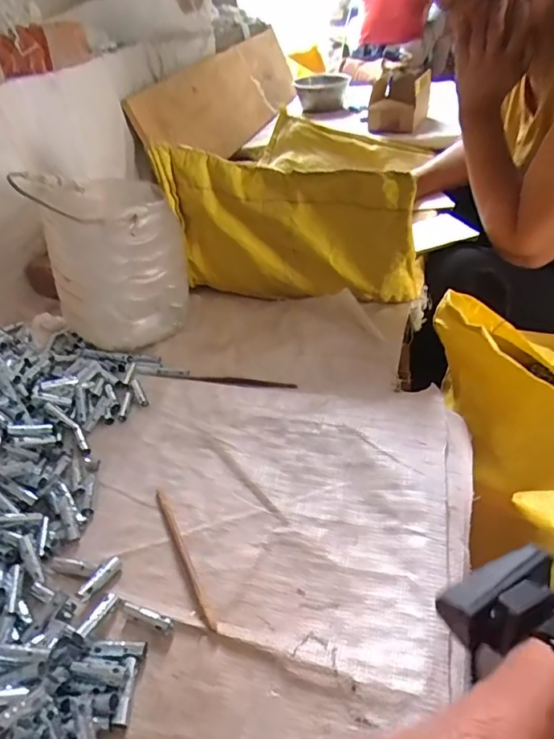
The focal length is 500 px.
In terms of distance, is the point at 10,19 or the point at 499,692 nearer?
the point at 499,692

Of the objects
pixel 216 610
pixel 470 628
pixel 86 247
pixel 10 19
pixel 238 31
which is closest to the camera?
pixel 470 628

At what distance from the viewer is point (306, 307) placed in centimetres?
65.6

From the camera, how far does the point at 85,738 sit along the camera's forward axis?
0.30 m

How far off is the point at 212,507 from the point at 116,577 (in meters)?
0.09

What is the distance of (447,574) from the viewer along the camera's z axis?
14.42 inches

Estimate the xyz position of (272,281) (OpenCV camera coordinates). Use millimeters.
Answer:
(-6, -118, 677)

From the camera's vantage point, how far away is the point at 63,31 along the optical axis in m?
0.67

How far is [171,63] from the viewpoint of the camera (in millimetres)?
894

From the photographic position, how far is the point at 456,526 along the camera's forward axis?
409mm

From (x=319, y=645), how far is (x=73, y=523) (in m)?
0.23

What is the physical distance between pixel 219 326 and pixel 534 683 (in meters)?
0.50

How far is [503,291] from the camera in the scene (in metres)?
0.71

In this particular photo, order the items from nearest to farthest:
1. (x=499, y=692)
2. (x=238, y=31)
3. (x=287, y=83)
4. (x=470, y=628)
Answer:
1. (x=499, y=692)
2. (x=470, y=628)
3. (x=238, y=31)
4. (x=287, y=83)

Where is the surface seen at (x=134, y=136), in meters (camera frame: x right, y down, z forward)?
(-0.235, -0.383, 0.831)

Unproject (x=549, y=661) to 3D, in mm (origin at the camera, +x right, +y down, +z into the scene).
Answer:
(133, 142, 246)

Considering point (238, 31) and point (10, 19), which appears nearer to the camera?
point (10, 19)

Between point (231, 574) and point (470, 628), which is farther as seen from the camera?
point (231, 574)

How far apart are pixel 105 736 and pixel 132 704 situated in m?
0.02

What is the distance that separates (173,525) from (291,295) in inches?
14.39

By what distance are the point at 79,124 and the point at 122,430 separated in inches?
19.08

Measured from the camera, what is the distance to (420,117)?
107.5cm

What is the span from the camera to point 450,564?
1.241ft
